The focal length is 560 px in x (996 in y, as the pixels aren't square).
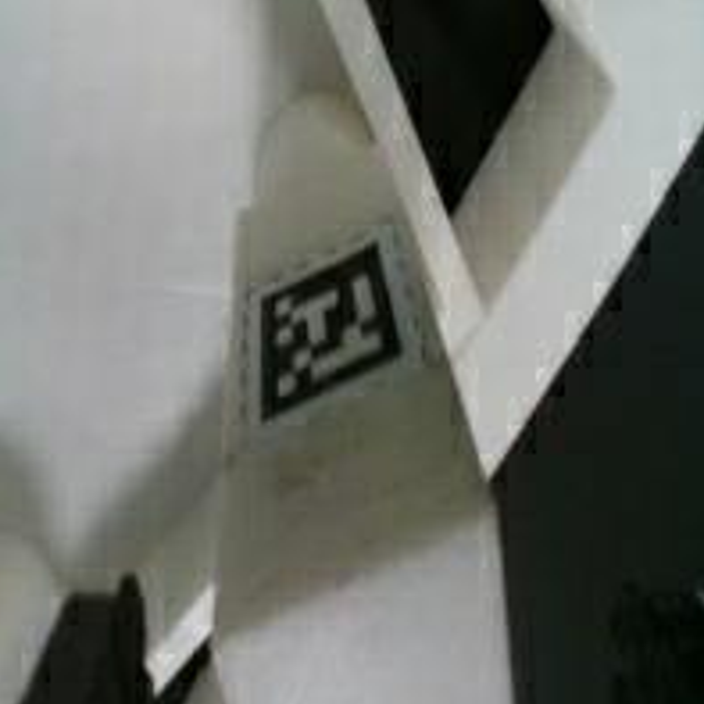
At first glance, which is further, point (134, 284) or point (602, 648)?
point (602, 648)

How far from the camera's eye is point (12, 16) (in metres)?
0.117

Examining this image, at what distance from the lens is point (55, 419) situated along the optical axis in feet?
0.480

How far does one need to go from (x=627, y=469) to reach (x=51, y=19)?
0.175 m

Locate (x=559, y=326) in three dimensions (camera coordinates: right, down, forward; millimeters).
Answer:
(47, -3, 128)

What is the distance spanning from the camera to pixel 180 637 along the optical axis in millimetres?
147

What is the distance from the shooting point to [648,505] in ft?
0.616

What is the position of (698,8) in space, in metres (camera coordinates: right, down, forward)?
(0.068, -0.038, 0.111)

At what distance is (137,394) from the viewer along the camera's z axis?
0.148 meters

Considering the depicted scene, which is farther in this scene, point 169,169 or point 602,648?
point 602,648

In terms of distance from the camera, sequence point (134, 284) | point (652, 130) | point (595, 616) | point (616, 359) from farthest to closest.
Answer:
point (595, 616) → point (616, 359) → point (134, 284) → point (652, 130)

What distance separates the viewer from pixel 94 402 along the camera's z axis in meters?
0.146

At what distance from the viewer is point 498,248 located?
127mm

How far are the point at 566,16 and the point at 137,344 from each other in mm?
109

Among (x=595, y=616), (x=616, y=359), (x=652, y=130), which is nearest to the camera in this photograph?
(x=652, y=130)

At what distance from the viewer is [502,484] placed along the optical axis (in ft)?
0.578

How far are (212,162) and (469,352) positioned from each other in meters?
0.065

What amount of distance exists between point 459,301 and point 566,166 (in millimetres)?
27

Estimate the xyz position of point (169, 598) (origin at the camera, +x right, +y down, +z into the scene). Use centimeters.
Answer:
(-4.8, 3.7, 15.0)

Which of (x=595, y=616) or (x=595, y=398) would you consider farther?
(x=595, y=616)

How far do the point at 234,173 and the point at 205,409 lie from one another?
1.53 inches

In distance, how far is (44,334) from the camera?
0.139 meters

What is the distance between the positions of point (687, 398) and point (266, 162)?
0.136 metres
